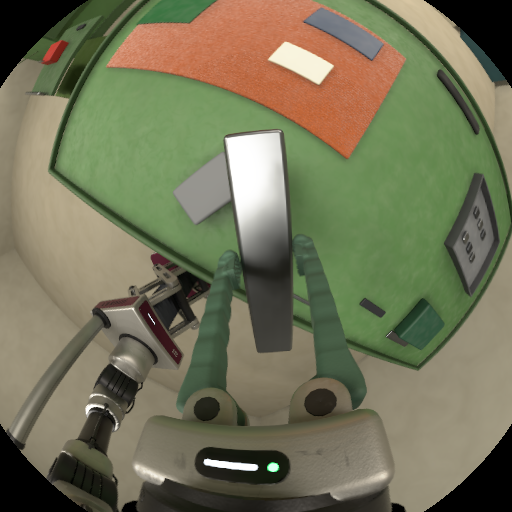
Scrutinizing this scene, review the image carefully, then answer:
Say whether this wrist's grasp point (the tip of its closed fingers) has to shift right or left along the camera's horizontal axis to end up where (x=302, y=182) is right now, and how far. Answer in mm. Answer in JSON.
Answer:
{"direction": "right", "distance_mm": 97}

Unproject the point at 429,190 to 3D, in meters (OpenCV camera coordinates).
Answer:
(0.528, -0.199, 0.359)

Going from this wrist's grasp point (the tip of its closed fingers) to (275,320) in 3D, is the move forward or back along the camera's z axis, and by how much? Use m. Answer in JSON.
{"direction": "forward", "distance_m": 0.028}

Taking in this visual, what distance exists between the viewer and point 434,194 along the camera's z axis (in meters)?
0.360

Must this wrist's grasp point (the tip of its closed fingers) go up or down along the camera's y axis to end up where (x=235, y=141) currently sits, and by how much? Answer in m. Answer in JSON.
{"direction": "up", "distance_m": 0.089}

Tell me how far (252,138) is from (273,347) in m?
0.237

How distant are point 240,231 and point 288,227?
4.1 centimetres

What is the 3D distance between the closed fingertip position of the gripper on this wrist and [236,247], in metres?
0.296

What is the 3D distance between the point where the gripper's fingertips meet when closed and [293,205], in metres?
0.280

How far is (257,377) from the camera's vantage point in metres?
2.060

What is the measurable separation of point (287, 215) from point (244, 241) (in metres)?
0.044

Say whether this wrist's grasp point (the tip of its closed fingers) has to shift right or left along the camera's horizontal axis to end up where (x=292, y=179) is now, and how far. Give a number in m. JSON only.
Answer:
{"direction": "right", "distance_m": 0.074}

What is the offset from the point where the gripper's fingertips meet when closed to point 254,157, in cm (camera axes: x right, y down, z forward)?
(-1.1, -7.7, -4.2)

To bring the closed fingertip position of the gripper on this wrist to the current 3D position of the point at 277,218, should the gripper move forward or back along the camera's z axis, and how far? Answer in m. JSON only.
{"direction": "back", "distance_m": 0.021}

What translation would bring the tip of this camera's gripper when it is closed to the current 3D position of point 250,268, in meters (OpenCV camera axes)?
(-0.015, 0.013, 0.000)

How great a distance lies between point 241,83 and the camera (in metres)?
0.294

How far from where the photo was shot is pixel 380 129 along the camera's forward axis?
12.51 inches

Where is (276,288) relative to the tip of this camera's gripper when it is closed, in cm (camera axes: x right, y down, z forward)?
(1.1, 3.3, 0.9)

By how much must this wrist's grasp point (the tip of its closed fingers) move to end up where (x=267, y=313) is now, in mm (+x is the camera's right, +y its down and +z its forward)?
(3, 64, 24)

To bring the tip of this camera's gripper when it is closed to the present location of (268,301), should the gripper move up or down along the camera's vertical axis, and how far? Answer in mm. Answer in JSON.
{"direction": "down", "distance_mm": 49}
